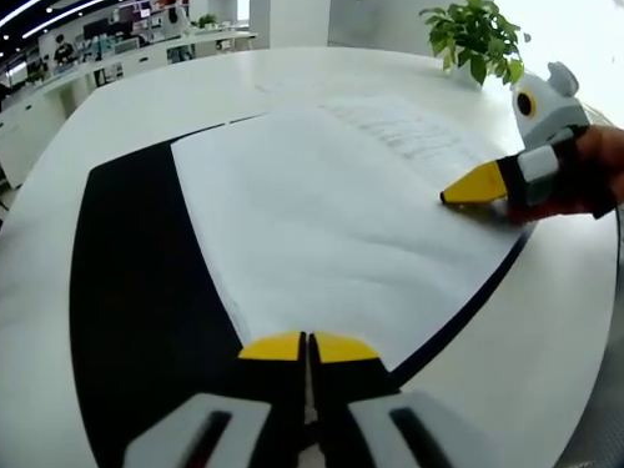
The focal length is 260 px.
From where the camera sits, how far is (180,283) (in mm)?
143

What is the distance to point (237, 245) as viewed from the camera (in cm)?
16.4

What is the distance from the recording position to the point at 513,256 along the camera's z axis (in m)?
0.168

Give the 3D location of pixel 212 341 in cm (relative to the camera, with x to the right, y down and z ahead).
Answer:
(-5.1, 5.6, 12.2)

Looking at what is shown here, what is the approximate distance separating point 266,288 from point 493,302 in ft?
0.483

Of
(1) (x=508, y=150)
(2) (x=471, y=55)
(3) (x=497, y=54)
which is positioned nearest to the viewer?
(1) (x=508, y=150)

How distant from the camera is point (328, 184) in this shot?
8.21 inches

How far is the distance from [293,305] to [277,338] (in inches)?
1.37

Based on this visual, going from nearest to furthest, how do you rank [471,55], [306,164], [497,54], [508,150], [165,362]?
[165,362] < [306,164] < [508,150] < [497,54] < [471,55]

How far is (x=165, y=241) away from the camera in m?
0.164

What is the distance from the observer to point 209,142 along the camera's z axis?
0.257 metres

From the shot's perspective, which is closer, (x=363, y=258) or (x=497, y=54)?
(x=363, y=258)

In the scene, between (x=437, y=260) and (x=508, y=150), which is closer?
(x=437, y=260)

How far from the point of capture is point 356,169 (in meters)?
0.224

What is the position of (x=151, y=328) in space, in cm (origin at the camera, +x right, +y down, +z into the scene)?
(-8.8, 5.5, 12.0)

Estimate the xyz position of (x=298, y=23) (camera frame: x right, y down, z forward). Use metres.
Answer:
(-0.131, -2.218, 2.126)

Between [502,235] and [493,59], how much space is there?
0.753 metres

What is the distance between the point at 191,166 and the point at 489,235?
26.9 centimetres

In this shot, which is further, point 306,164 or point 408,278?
point 306,164

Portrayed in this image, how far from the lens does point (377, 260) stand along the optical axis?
0.518 feet

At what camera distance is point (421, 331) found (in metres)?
0.127

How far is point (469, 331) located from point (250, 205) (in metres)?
0.173

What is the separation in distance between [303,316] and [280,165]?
0.465 feet
